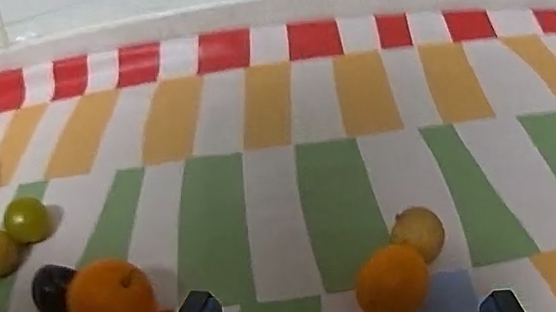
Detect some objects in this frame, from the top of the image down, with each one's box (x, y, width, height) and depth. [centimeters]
green round fruit: [3, 197, 48, 48]; 25.2 cm
light brown round fruit: [390, 206, 55, 58]; 23.3 cm

